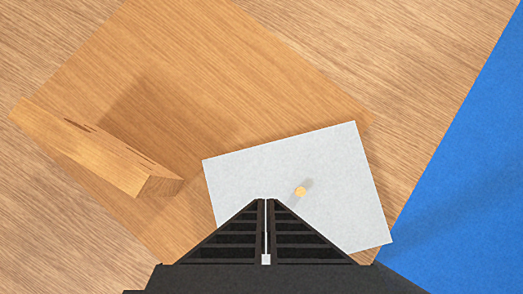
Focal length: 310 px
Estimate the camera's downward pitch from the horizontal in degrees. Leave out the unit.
82
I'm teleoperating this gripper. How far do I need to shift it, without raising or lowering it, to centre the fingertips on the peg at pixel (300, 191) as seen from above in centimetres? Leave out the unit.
4.0
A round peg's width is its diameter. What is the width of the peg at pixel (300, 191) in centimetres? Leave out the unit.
1.1
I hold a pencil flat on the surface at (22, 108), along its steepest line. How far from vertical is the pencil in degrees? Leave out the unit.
90
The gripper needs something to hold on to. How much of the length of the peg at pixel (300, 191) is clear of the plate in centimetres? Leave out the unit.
2.0
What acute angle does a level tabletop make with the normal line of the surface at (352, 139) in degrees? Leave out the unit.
90
